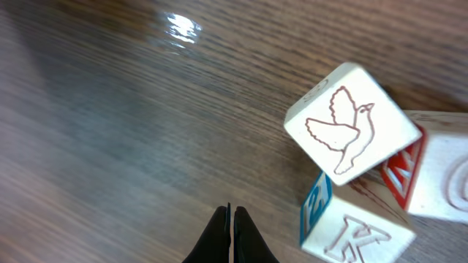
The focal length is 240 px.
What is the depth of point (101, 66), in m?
0.129
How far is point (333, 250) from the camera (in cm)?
9.0
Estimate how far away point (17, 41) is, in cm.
14.0
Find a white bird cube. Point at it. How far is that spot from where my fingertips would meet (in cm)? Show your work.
Where the fingertips would meet: pixel (231, 217), depth ≈ 9.5 cm
White bird cube: pixel (348, 125), depth ≈ 7.4 cm
Ahead = object depth − fingertip depth = 7.4 − 9.5 = -2.1 cm
Right of the fingertips ≈ 3.7 cm
Down from the fingertips ≈ -3.7 cm
Distance = √(ahead² + right² + down²) = √((-2.1)² + 3.7² + (-3.7)²) = 5.6 cm
